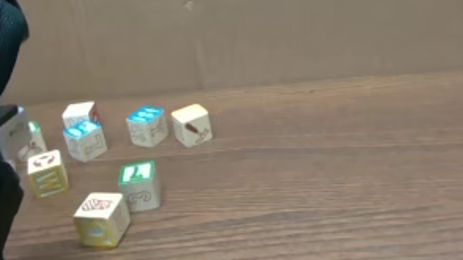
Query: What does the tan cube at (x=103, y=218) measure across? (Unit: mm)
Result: 42 mm, roughly.
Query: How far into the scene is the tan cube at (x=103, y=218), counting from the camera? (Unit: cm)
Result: Somewhere near 38.9 cm.
